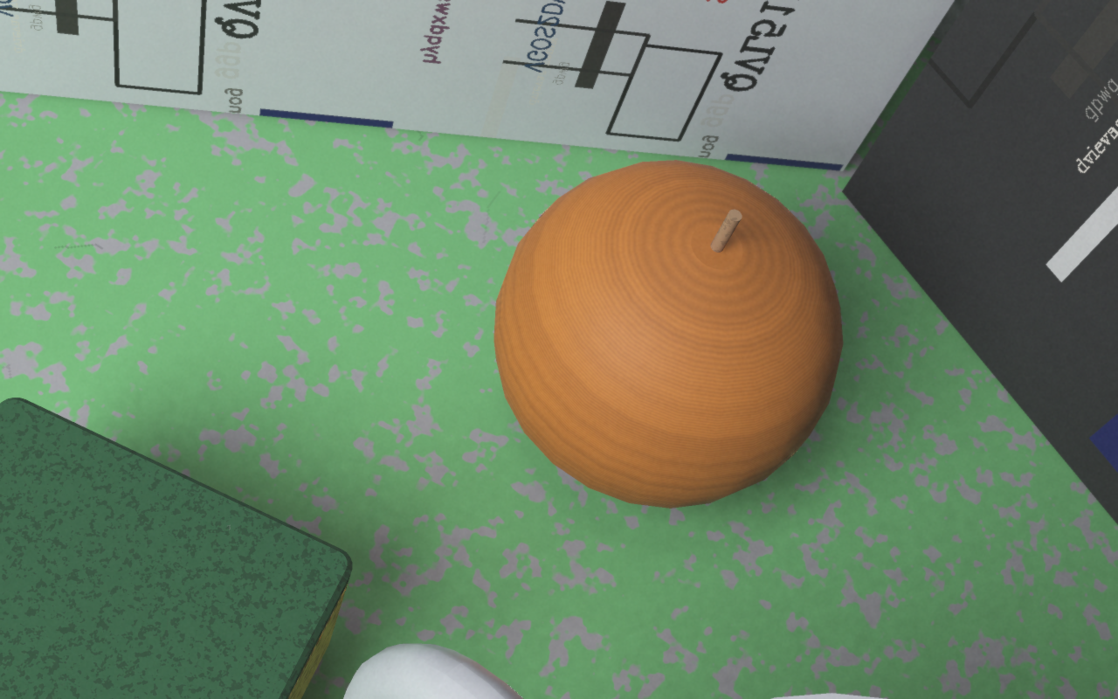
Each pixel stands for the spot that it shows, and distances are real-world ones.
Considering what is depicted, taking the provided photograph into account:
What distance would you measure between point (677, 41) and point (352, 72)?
0.235 feet

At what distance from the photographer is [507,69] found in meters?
0.337

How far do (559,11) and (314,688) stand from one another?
0.147 m

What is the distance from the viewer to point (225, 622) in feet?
0.810

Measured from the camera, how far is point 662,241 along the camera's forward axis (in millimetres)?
277

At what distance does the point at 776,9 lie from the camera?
1.067 ft

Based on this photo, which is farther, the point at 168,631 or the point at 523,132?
the point at 523,132

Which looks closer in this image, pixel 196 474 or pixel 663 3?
pixel 196 474

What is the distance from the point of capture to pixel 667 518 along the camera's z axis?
320 mm

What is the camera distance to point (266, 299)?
0.324 meters

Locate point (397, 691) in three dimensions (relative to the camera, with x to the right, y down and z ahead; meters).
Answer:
(-0.021, 0.045, 0.199)

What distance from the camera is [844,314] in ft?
1.172

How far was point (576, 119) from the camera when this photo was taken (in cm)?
35.4

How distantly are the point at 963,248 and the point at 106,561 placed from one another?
0.203 metres

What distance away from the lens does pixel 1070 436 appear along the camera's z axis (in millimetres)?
345

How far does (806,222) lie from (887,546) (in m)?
0.084

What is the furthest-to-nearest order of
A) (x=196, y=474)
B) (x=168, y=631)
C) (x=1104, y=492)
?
(x=1104, y=492) > (x=196, y=474) > (x=168, y=631)

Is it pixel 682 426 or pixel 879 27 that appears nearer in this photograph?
pixel 682 426

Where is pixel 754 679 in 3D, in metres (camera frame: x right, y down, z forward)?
(0.039, 0.066, 0.306)

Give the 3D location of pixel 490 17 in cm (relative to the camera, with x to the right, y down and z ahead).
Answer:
(-1.5, -7.0, 32.2)

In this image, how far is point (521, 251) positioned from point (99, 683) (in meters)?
0.112

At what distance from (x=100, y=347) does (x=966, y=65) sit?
0.190 meters

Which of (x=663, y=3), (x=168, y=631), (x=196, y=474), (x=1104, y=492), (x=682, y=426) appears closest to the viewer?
(x=168, y=631)
